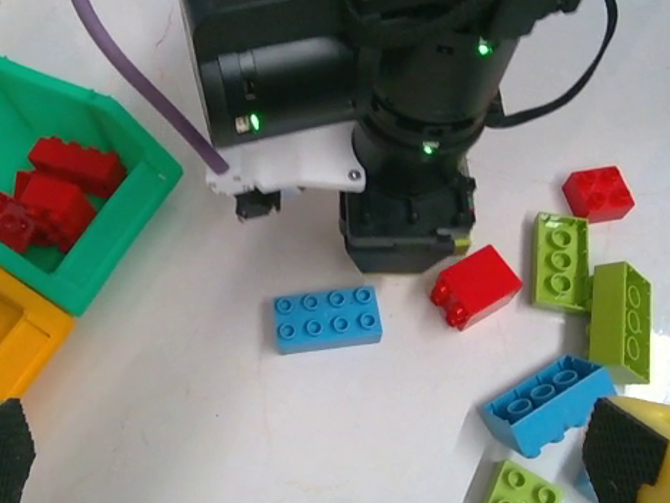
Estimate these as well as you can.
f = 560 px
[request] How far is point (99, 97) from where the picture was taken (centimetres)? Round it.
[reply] Close to 34 cm.
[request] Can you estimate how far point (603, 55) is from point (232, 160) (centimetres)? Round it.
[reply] It comes to 34 cm.
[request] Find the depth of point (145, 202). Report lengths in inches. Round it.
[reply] Somewhere near 14 in.
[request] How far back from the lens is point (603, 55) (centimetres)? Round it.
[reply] The camera is 45 cm from point (603, 55).
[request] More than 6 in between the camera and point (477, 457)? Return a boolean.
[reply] True
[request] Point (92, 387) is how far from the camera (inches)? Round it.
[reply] Maybe 13 in.
